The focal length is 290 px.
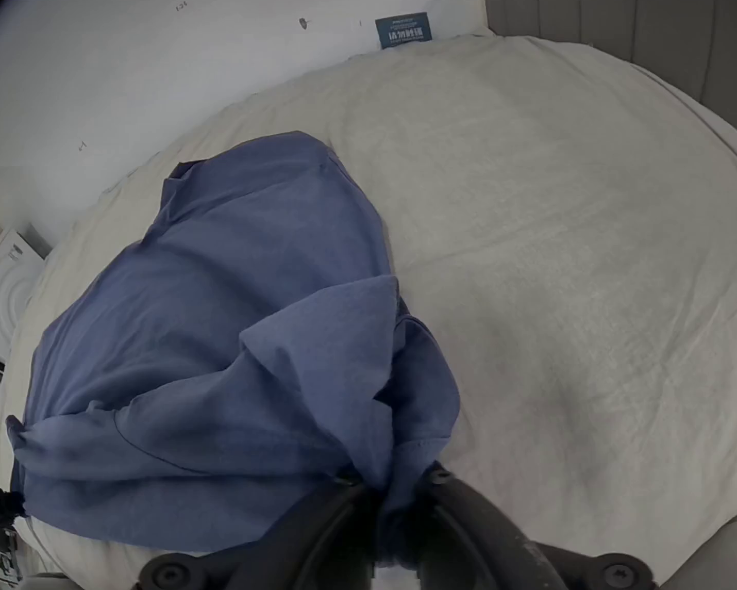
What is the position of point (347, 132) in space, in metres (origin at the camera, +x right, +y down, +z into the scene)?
(-0.026, -0.173, 0.284)

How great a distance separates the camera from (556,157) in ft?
0.622

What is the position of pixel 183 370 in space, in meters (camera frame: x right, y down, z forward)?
(-0.118, 0.043, 0.158)

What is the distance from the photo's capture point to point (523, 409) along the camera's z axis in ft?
0.350

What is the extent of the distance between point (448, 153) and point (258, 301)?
0.601ft

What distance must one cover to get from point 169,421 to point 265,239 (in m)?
0.138

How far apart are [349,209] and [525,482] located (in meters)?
0.195

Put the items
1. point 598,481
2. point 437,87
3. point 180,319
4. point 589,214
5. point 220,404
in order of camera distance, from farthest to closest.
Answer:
point 437,87 → point 180,319 → point 589,214 → point 220,404 → point 598,481

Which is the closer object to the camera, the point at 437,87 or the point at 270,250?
the point at 270,250

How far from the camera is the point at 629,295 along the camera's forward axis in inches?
4.58

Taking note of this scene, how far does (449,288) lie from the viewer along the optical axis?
14.8 centimetres

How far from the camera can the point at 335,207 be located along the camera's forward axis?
211 millimetres

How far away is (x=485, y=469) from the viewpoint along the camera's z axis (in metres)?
0.098

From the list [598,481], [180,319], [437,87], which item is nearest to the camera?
[598,481]

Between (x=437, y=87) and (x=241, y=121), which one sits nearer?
(x=437, y=87)

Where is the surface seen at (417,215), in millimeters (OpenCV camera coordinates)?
(31, -52, 185)

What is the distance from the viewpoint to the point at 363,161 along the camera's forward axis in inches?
9.45

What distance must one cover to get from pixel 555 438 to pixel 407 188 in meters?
0.182

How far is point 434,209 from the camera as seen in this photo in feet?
0.607

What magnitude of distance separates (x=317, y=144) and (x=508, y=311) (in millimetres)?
246

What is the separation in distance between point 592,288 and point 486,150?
0.478 feet

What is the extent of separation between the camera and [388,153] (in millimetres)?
238

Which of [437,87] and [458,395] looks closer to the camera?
[458,395]
